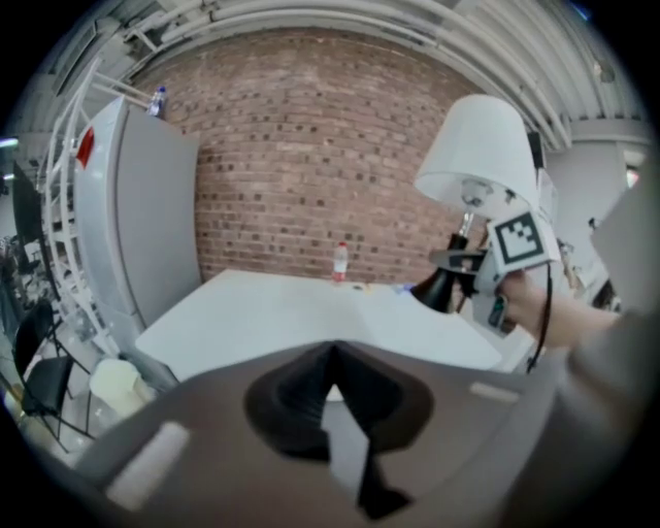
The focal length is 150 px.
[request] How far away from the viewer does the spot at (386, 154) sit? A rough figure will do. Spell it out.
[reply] seventy-six centimetres
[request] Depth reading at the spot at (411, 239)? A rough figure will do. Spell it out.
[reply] ninety-three centimetres
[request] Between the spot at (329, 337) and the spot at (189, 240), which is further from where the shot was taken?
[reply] the spot at (189, 240)
